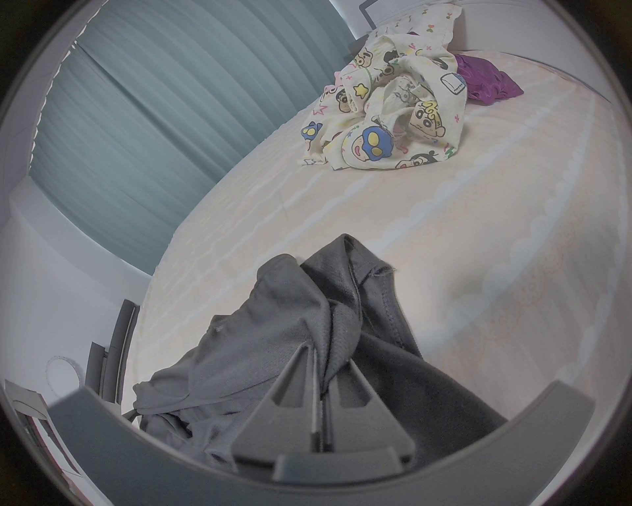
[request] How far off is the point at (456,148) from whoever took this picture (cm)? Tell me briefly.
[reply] Depth: 12 cm.
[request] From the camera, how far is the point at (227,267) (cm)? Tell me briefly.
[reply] It's about 25 cm away.
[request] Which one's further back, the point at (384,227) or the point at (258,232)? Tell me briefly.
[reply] The point at (258,232).
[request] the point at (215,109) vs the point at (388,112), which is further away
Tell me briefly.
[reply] The point at (215,109) lies farther out.
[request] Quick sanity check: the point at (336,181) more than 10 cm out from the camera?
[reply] yep
